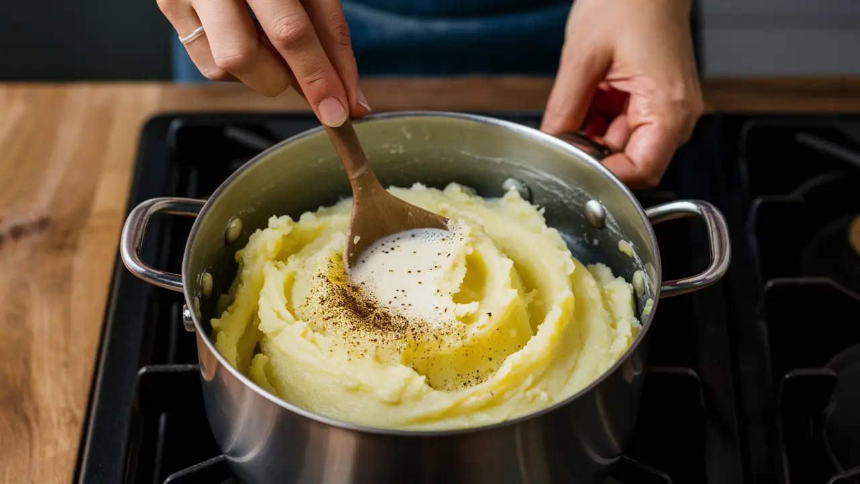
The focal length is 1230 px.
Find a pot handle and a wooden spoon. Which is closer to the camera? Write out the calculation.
Pot handle: pixel (713, 238), depth: about 61.1 cm
Wooden spoon: pixel (373, 199), depth: about 67.3 cm
Compare the depths: 61.1 < 67.3
Closer to the camera: pot handle
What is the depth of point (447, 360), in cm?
63.1
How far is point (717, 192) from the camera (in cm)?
77.8
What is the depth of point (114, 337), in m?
0.689
